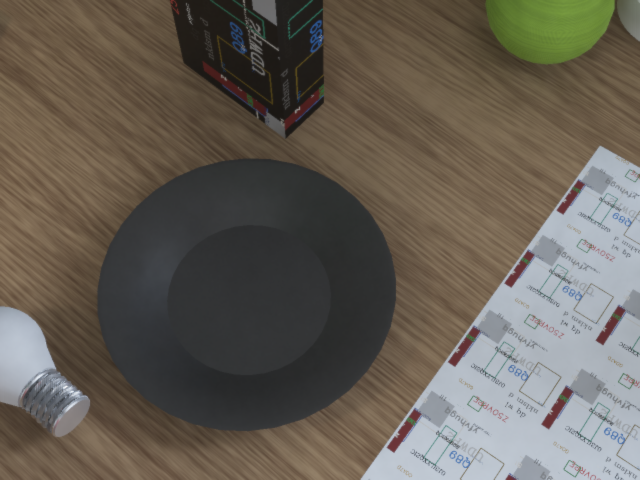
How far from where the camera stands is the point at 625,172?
578mm

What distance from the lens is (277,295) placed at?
539 millimetres

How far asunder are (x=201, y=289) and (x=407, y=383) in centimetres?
12.7

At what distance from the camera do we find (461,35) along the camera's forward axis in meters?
0.63

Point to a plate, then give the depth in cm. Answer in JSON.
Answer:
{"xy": [246, 294], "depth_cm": 53.9}

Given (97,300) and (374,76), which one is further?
(374,76)

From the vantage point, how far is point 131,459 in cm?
50.1

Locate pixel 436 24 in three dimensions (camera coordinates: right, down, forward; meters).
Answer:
(0.077, -0.143, 0.632)

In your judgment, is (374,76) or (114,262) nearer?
(114,262)

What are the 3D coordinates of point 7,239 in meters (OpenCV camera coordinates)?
(-0.184, 0.000, 0.561)

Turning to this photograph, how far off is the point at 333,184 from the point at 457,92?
11.5cm

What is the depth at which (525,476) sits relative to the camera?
49.4 cm

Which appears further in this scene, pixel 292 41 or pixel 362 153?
pixel 362 153

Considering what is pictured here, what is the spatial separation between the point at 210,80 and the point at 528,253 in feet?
0.74

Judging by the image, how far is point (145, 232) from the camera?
1.788ft

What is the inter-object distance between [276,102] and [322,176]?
0.172 ft

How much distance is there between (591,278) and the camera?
54.6 cm

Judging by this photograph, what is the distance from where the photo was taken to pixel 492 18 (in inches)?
23.20
